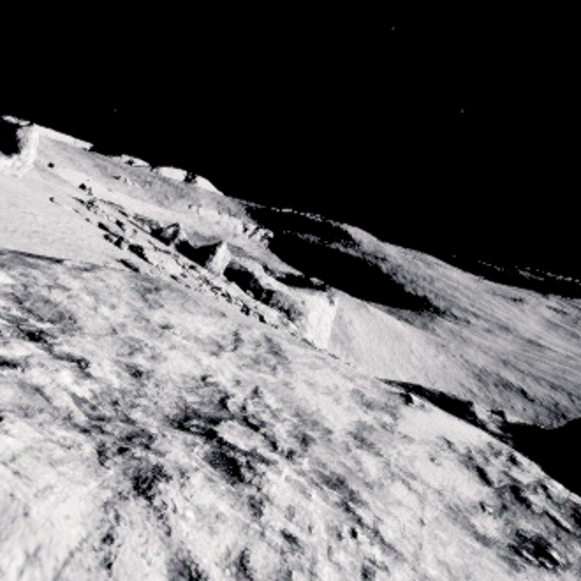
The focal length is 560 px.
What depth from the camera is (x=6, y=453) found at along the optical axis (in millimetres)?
4174

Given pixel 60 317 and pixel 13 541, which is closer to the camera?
pixel 13 541

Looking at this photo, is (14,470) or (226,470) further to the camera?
(226,470)

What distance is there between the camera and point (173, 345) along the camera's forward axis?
961 centimetres

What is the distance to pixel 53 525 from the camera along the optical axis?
3930 mm

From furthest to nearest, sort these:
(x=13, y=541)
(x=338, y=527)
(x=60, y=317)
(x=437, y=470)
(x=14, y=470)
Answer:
(x=437, y=470) > (x=60, y=317) > (x=338, y=527) > (x=14, y=470) > (x=13, y=541)

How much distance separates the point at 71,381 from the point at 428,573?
433 centimetres

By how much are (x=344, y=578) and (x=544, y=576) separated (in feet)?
12.6

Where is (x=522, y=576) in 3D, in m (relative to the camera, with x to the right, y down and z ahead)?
(3.00, 3.58, 7.52)

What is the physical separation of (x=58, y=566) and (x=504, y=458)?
9.41m

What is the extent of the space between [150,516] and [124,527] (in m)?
0.27

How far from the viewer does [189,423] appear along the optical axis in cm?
745

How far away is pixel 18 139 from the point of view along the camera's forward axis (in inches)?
943

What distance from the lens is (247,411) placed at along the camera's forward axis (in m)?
8.50

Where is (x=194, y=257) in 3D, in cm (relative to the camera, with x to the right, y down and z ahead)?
(-702, -275, 4419)

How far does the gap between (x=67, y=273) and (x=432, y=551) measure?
7706mm

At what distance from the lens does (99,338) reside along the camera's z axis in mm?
8632

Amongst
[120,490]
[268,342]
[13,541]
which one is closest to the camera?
[13,541]

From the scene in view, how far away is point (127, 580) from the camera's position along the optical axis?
4.08 meters

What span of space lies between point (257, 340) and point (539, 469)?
251 inches

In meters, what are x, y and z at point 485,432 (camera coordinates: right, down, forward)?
(4.53, 3.18, 13.12)

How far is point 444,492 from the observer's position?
29.2 ft

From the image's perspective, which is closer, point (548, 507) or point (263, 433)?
point (263, 433)
